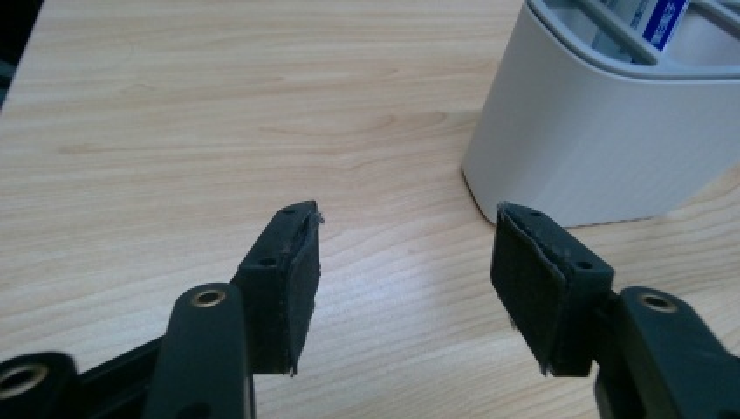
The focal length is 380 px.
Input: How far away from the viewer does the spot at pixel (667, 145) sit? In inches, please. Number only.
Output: 7.2
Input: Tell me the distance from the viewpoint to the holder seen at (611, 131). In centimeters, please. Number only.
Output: 16.8
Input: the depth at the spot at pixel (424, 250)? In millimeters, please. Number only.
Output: 217
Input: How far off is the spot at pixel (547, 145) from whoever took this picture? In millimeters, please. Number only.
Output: 181
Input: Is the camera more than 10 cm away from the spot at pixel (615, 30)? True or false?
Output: true
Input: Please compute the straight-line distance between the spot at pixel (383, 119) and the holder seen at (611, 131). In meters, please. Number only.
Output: 0.156
